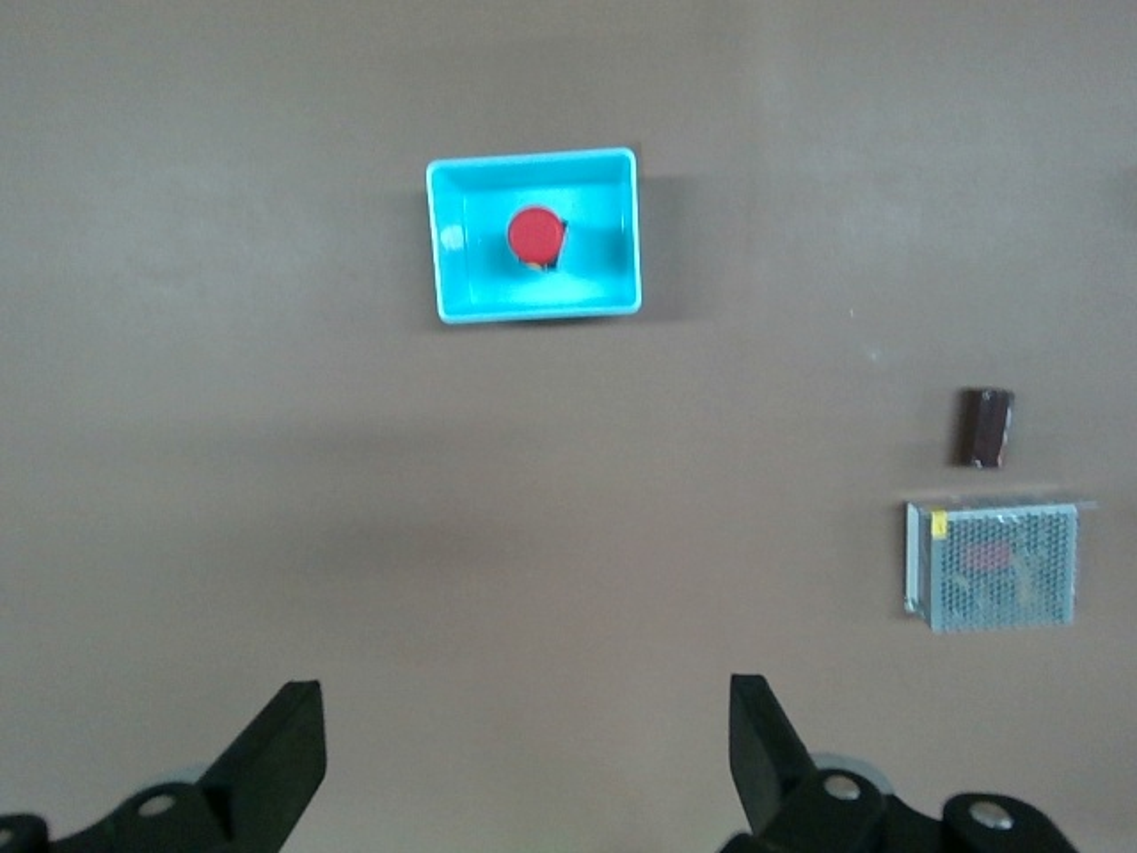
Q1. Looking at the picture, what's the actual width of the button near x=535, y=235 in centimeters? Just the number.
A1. 3.9

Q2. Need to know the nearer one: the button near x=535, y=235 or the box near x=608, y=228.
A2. button

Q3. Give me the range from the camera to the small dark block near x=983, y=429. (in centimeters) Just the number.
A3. 53.6

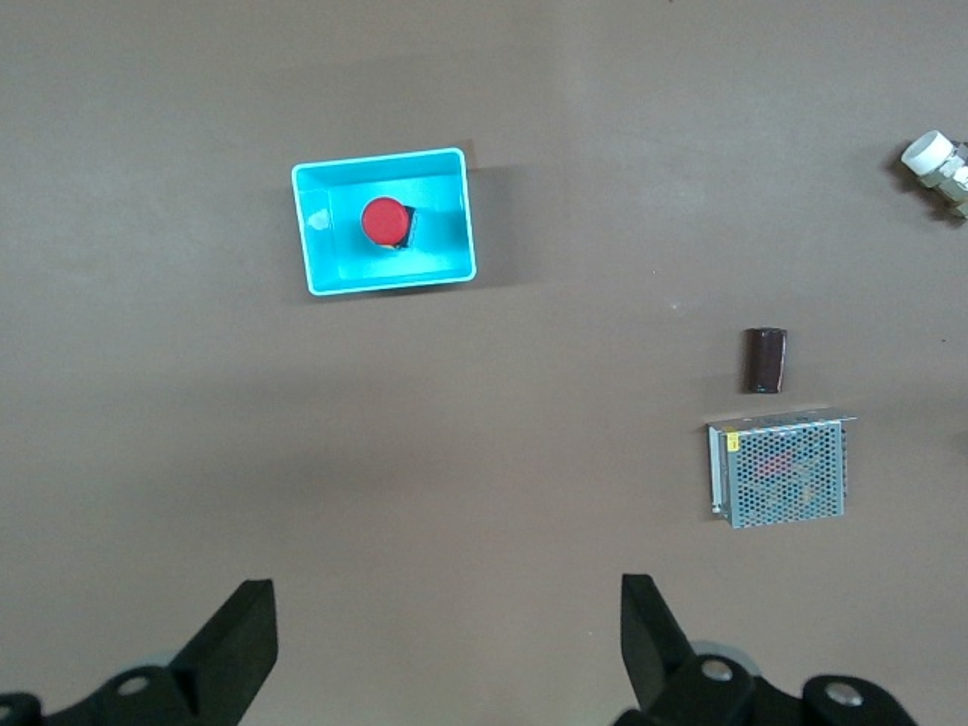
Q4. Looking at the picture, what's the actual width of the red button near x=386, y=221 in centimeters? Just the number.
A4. 4.1

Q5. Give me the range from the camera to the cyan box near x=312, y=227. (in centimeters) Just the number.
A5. 50.8

